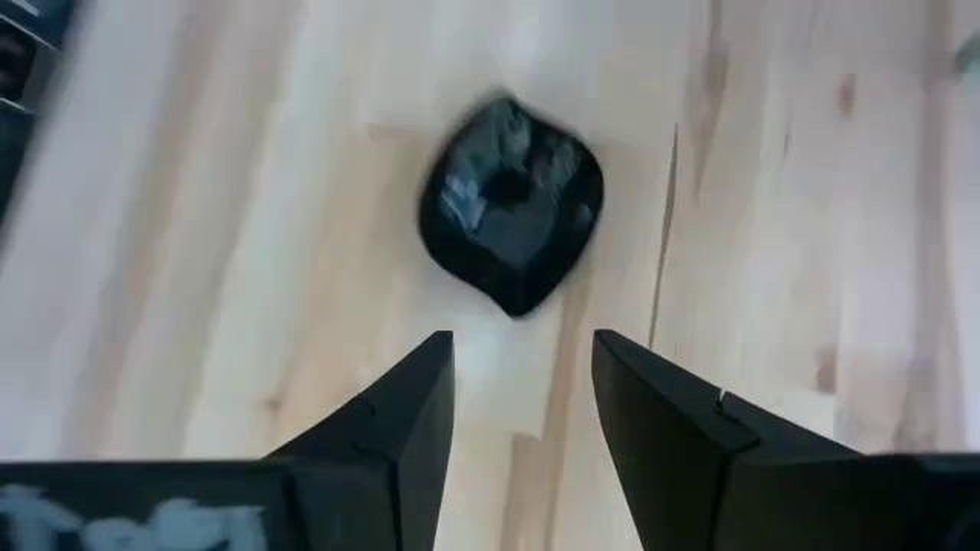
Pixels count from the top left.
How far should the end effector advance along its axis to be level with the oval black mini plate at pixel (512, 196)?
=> 126 millimeters
